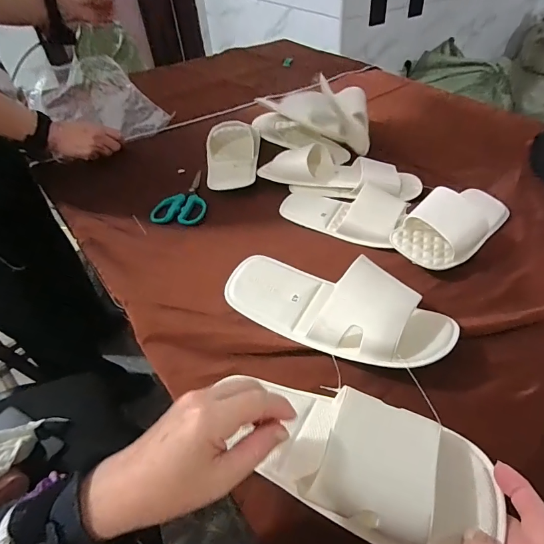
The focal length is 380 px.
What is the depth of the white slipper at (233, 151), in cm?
74.7
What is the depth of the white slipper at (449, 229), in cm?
56.0
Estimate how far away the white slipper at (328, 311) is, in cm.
44.0
